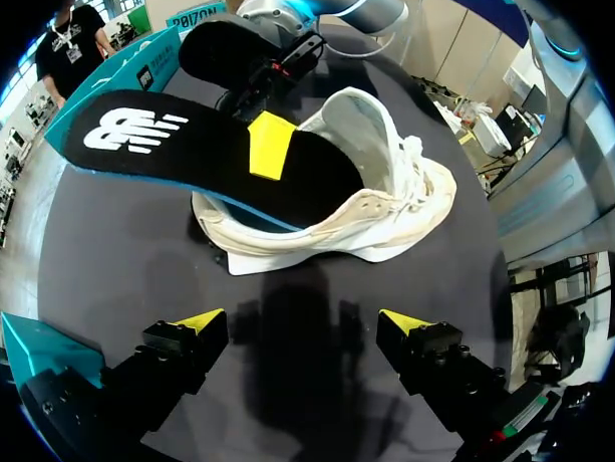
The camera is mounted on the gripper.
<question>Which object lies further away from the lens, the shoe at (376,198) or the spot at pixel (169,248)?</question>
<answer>The spot at pixel (169,248)</answer>
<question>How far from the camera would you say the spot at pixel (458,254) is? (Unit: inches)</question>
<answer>9.4 in</answer>
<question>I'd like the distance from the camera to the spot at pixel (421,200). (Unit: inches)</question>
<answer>7.0 in</answer>
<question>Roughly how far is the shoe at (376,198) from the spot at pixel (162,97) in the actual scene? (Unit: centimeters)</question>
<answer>14.9 cm</answer>
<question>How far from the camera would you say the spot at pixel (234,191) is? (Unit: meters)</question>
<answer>0.110 m</answer>
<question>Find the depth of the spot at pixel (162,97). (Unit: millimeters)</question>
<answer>83 mm</answer>
